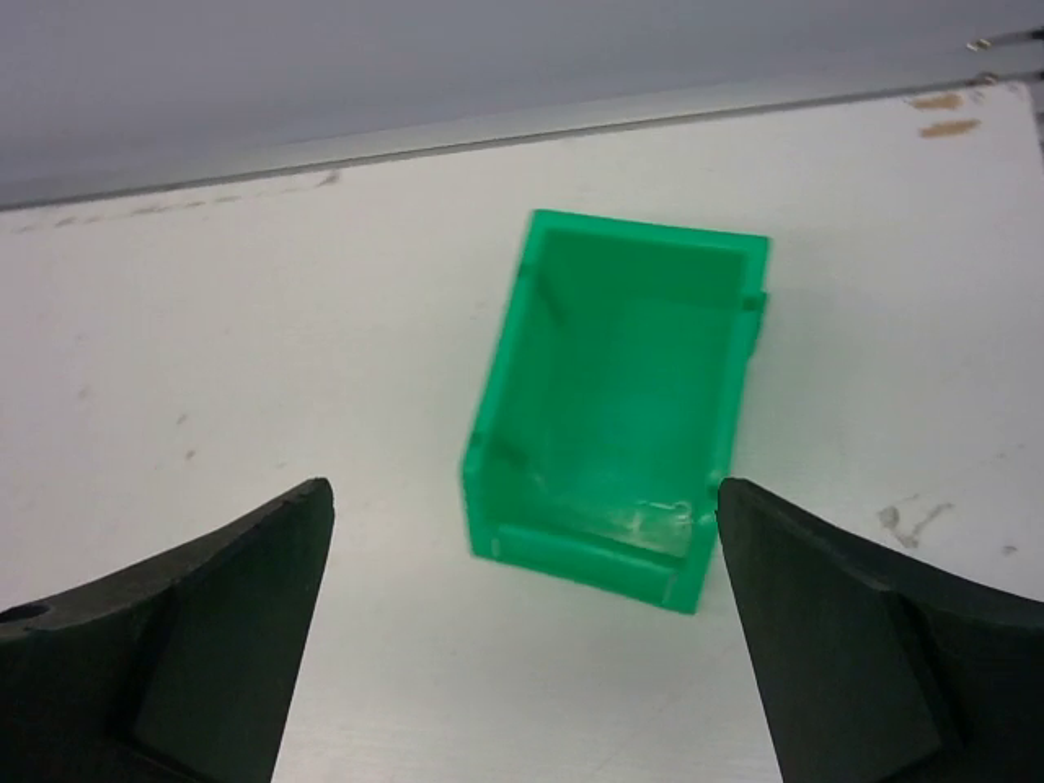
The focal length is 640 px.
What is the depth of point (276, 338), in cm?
42.4
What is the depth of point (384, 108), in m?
0.452
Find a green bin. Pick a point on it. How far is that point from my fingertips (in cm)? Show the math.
Where the fingertips would meet: at (529, 479), depth ≈ 14.9 cm
Green bin: at (596, 465), depth ≈ 35.3 cm
Ahead = object depth - fingertip depth = 35.3 - 14.9 = 20.4 cm
Right of the fingertips ≈ 3.5 cm
Down from the fingertips ≈ 1.7 cm
Total distance = sqrt(ahead^2 + right^2 + down^2) = sqrt(20.4^2 + 3.5^2 + 1.7^2) = 20.8 cm
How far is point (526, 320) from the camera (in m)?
0.318
